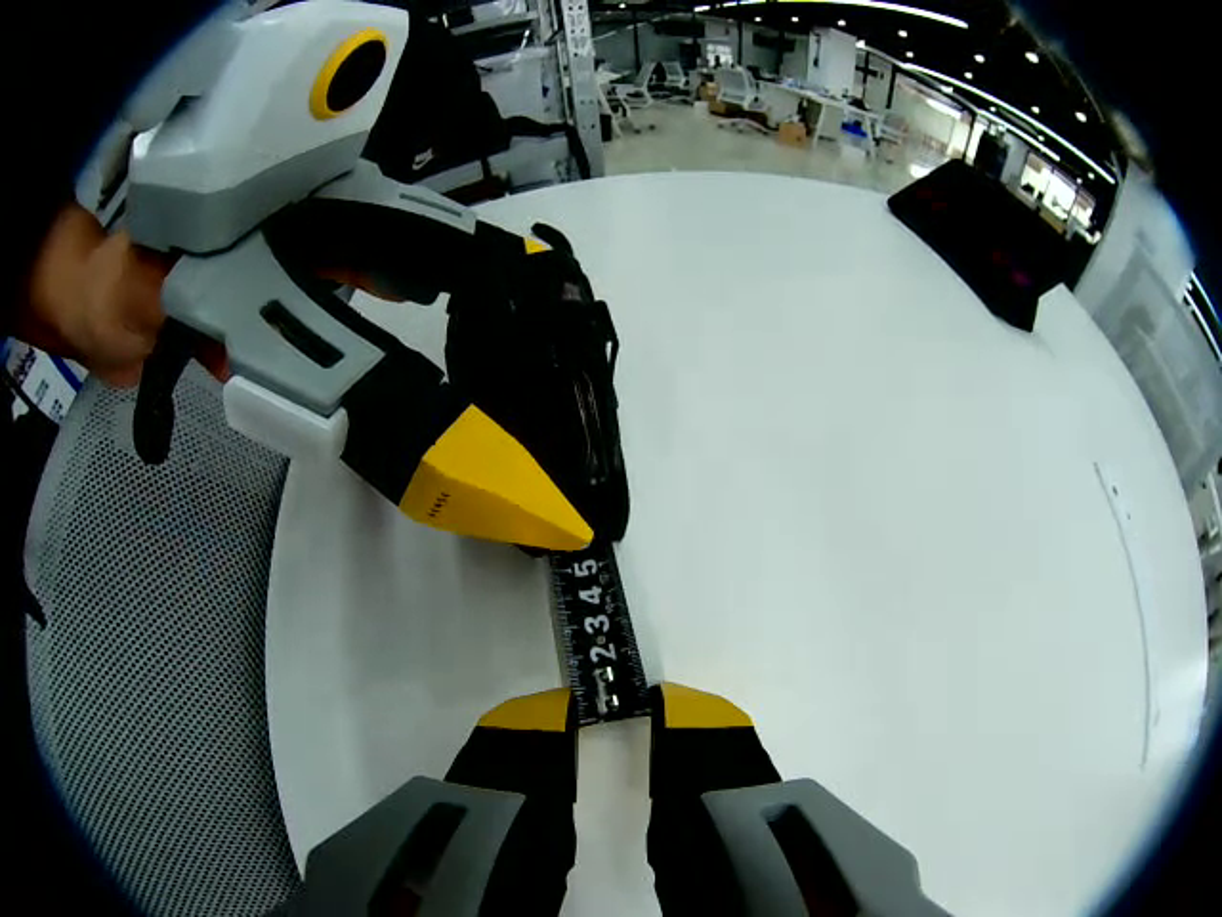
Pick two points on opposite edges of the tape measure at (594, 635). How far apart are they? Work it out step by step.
Real size ≈ 2.3 cm
Edges: (557, 645), (631, 626)
Size in the image = √((631 - 557)² + (645 - 626)²) = 76 px
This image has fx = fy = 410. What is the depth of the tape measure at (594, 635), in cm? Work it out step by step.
Distance = focal length · real size / size in the image = 410 · 2.3 / 76 = 12.4 cm
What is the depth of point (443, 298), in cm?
25.7
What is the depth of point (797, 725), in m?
0.116
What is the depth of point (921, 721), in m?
0.107
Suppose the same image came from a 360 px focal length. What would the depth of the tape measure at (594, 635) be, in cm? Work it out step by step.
Distance = focal length · real size / size in the image = 360 · 2.3 / 76 = 10.9 cm
